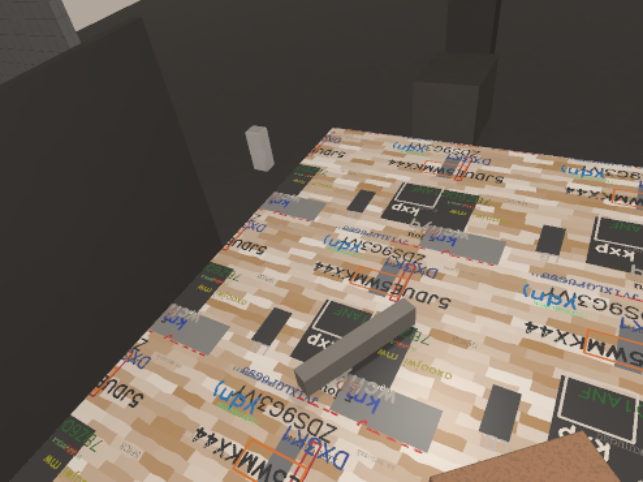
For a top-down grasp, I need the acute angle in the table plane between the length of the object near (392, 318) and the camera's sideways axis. around 36°
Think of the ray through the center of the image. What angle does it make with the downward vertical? around 49°
